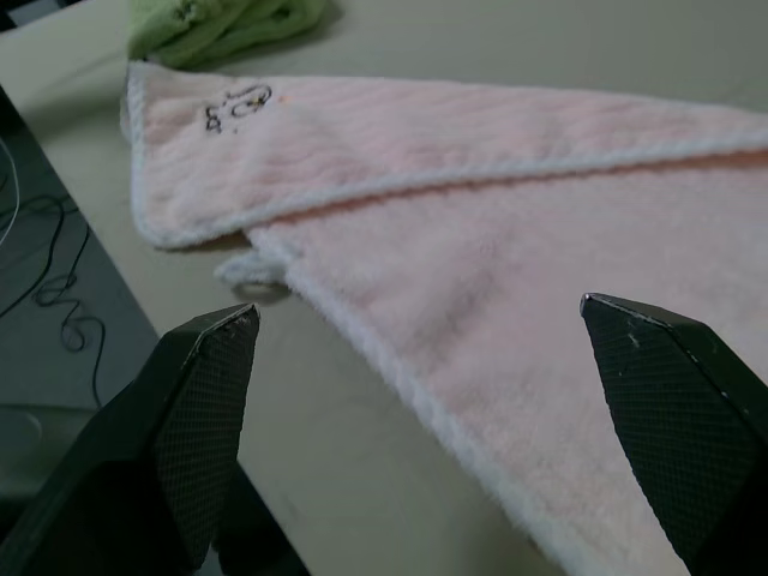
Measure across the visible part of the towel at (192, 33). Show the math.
Real size ≈ 12.8 cm
Edge pixels: (130, 33), (295, 33)
Apparent size = 295 − 130 = 165 px
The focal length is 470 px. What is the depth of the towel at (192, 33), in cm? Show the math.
Depth = focal length × real size / apparent size = 470 × 12.8 / 165 = 36.5 cm
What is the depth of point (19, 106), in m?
0.404
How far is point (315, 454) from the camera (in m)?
0.161
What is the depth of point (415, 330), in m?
0.177
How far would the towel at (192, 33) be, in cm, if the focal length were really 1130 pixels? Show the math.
Depth = focal length × real size / apparent size = 1130 × 12.8 / 165 = 87.7 cm
